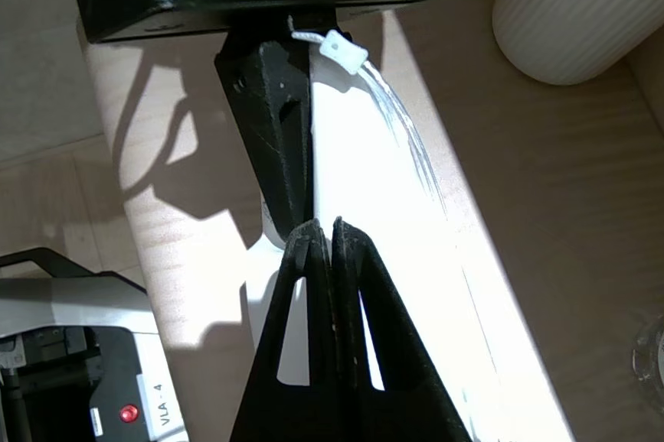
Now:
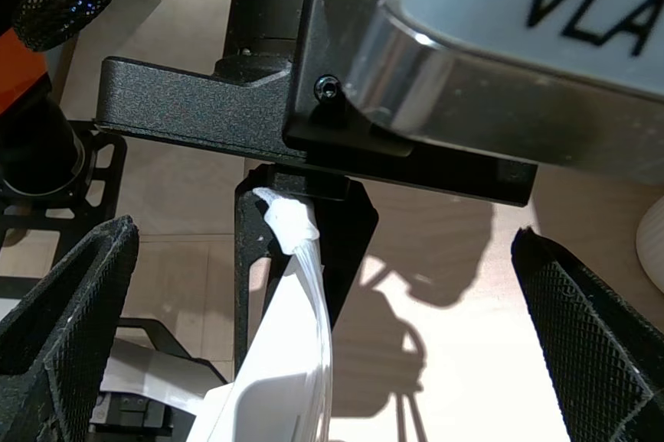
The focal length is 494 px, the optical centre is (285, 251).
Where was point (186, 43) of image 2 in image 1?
out of view
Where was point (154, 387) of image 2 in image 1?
[65, 314]
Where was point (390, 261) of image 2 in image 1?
hidden
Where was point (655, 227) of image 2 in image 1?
[508, 8]
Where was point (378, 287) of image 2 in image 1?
hidden
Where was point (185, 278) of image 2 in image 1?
[58, 197]
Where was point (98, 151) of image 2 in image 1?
out of view
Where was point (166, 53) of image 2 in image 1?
out of view
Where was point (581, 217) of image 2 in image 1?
[440, 15]
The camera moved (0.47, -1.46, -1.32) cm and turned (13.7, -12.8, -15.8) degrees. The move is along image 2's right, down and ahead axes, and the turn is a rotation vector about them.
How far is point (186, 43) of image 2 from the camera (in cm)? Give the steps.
Same point in image 1: out of view, so can't triangulate
Depth ~ 183.4 cm
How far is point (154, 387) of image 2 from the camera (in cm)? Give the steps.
Same point in image 1: (65, 314)
Lens distortion: small
Corrected for the turn = (65, 314) rotated by (-13.7, 12.8, 15.8) degrees = (155, 382)
Parallax in y = 382 - 387 = -5 px, too small to triangulate
Depth ~ 87.0 cm
